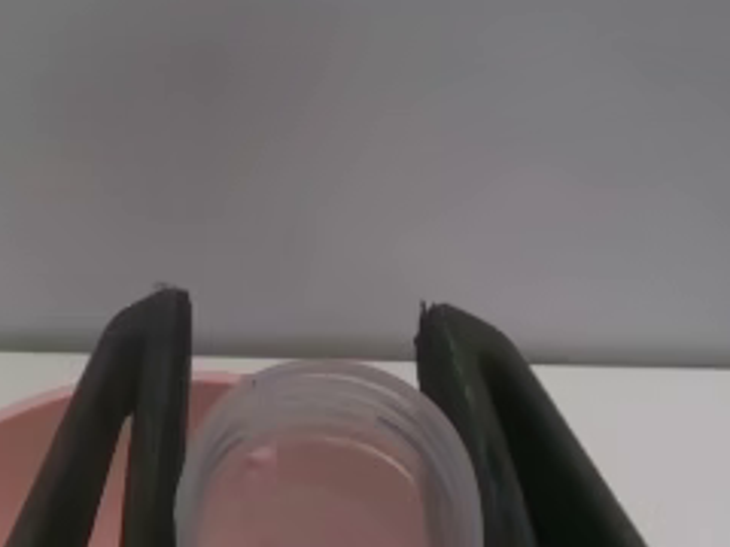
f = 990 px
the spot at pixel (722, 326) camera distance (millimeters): 299
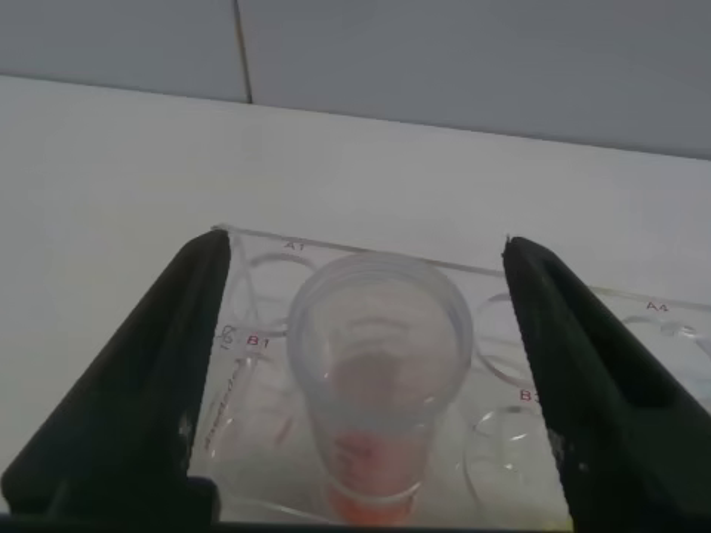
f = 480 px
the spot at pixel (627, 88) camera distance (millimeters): 287
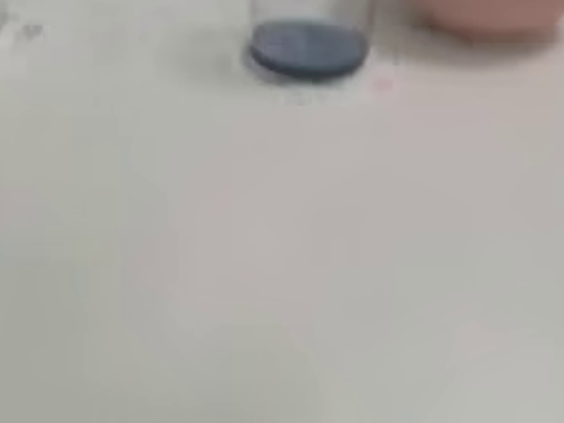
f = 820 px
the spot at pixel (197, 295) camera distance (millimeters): 342
